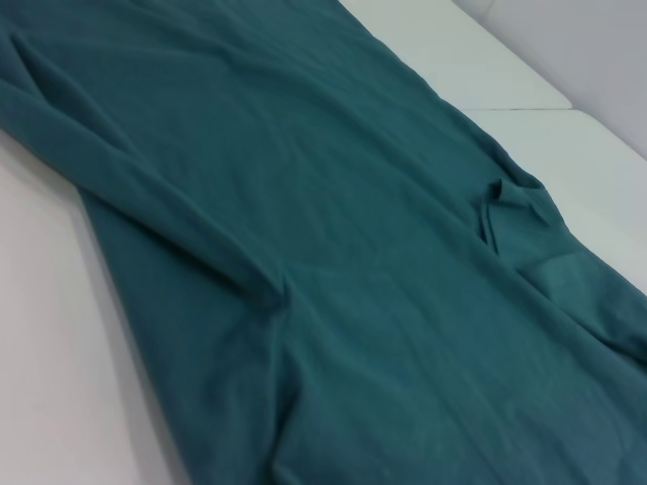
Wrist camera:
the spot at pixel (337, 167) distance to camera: 44.3 cm.
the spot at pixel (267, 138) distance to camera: 42.9 cm.
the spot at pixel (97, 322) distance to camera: 26.4 cm.
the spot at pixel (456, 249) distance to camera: 43.3 cm.
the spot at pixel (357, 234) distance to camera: 39.3 cm.
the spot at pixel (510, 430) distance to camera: 32.4 cm.
